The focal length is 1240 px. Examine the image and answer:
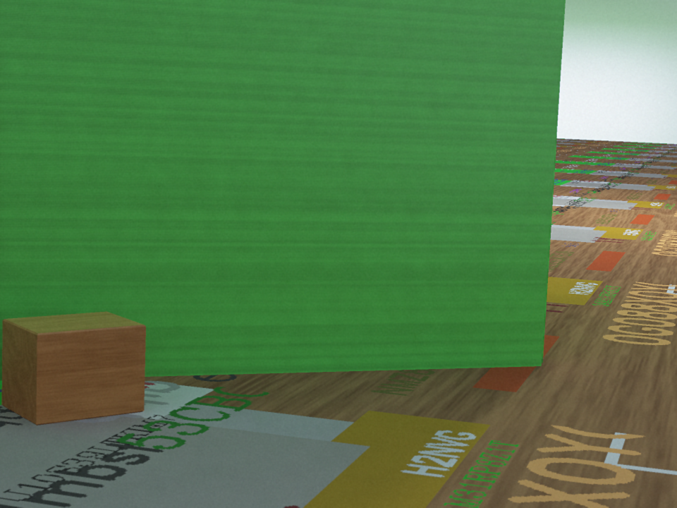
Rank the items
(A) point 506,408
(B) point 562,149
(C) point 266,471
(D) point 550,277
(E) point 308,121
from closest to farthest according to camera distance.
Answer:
(C) point 266,471, (A) point 506,408, (E) point 308,121, (D) point 550,277, (B) point 562,149

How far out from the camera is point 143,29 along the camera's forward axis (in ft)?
1.442

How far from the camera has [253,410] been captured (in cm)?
41.3

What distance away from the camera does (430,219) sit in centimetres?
48.2

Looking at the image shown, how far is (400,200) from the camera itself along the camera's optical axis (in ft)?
1.565

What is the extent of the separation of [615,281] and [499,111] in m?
0.312

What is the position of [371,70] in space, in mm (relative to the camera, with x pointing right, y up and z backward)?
(12, 69, -467)

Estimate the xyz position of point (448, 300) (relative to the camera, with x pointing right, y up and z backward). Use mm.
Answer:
(43, -18, -488)

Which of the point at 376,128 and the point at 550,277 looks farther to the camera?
the point at 550,277

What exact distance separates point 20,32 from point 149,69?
4.6 cm

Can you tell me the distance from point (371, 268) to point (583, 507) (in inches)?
6.72

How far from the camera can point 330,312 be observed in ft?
1.555

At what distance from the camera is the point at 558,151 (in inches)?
127.82

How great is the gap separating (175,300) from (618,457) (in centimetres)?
17.1

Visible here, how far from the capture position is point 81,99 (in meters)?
0.436

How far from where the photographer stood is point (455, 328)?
1.610ft

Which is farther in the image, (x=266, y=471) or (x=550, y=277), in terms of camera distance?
(x=550, y=277)
